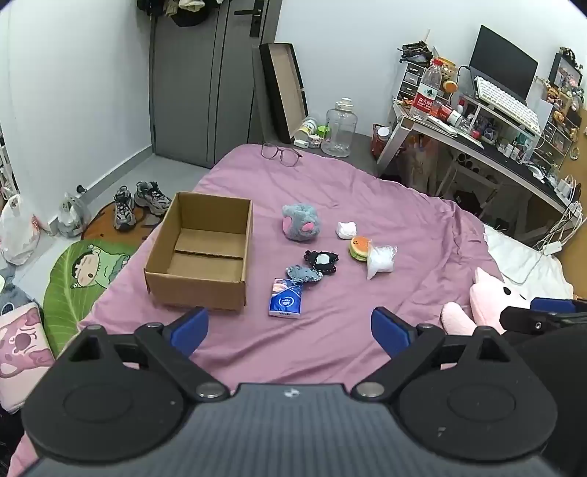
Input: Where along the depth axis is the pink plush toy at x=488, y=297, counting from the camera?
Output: approximately 471 mm
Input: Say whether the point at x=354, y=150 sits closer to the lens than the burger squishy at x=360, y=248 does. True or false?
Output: false
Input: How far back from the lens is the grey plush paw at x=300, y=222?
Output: approximately 558 mm
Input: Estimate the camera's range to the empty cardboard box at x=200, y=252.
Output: approximately 514 mm
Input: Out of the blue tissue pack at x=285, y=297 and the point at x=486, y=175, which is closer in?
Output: the blue tissue pack at x=285, y=297
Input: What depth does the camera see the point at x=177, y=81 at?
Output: approximately 1296 mm
